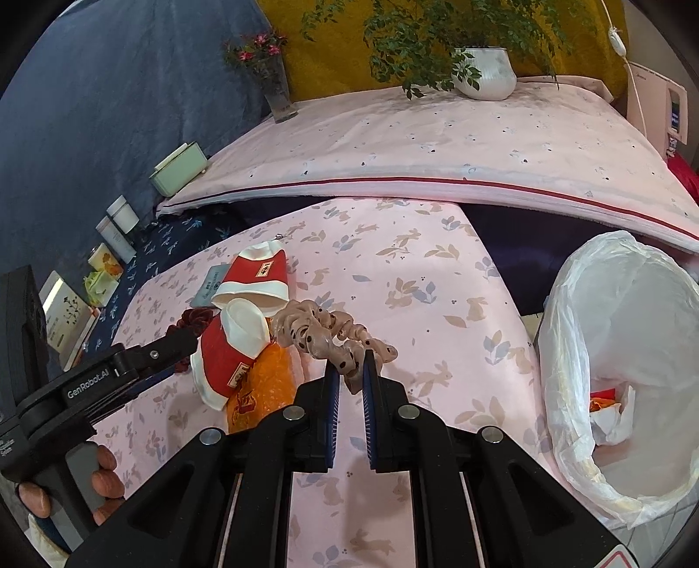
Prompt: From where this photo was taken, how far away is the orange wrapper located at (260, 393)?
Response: 18.8 centimetres

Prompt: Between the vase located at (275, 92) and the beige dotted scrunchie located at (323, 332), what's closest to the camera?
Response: the beige dotted scrunchie

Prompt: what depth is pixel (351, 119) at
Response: 55.0 centimetres

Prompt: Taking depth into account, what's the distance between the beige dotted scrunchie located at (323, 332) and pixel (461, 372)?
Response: 11.8 centimetres

